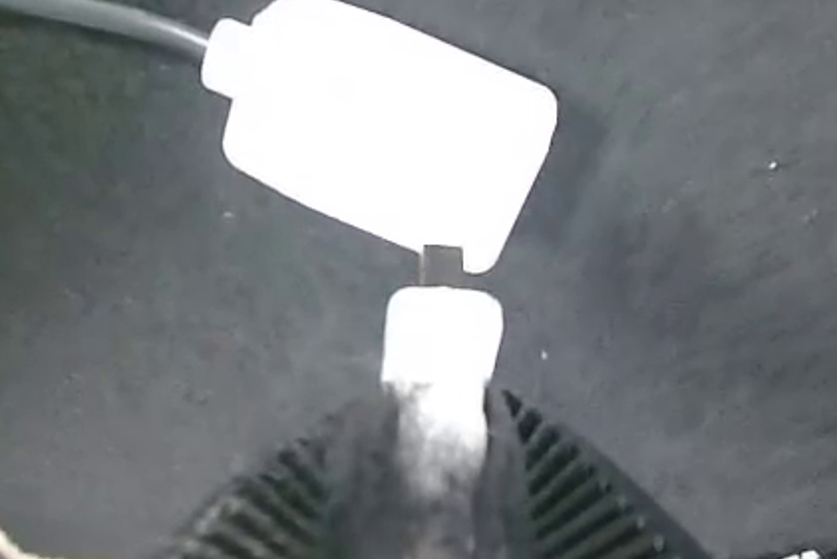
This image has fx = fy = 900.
Query: will need to grip the socket at (386, 130), how wide is it
Answer in millimeters.
Result: 33 mm
Query: Distance from the socket at (386, 130) to the small white two-prong plug at (440, 353) (millimeters)?
Result: 38 mm
Query: The socket at (386, 130) — real length (millimeters)?
Result: 57 mm
